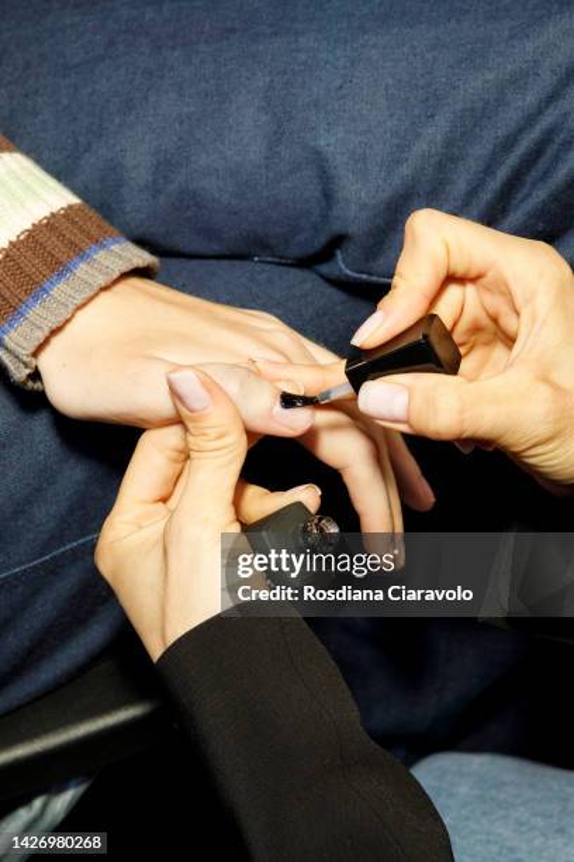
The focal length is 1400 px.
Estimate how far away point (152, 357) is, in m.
0.57
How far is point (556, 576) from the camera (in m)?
0.61
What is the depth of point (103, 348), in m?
0.58
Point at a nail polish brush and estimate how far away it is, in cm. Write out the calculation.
Position in the image: (391, 361)
Endpoints: (282, 404), (452, 337)
Apparent span = sqrt((452 - 282)**2 + (404 - 337)**2) = 183 px
Real span ~ 6.7 cm
Depth = focal length * real span / apparent span = 1400 * 6.7 / 183 = 51.3 cm
